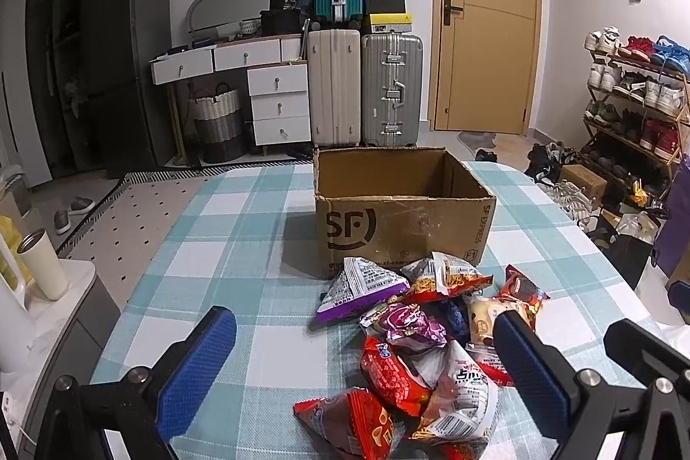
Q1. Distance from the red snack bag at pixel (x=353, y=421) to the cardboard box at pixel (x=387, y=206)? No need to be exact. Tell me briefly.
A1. Around 21 centimetres, point to point.

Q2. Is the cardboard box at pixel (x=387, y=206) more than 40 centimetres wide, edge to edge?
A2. No

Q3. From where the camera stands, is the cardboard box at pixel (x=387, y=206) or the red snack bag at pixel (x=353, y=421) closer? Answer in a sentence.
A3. The red snack bag sits closer.

